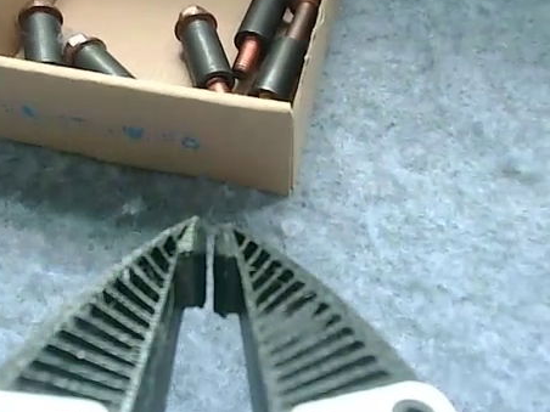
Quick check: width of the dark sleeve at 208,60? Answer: 1.8 centimetres
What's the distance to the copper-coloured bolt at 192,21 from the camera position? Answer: 25.6 centimetres
